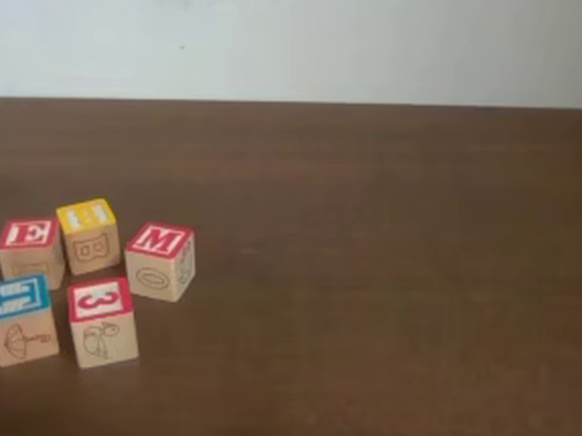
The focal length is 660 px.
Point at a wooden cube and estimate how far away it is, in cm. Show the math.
Pixel: (19, 321)
Opposite edges: (12, 281), (27, 359)
Size in the image = √((27 − 12)² + (359 − 281)²) = 79 px
True size ≈ 4.0 cm
Depth = focal length × true size ÷ size in the image = 660 × 4.0 ÷ 79 = 33.4 cm
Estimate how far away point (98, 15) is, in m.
0.59
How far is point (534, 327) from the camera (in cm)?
36.2
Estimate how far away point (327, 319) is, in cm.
36.6
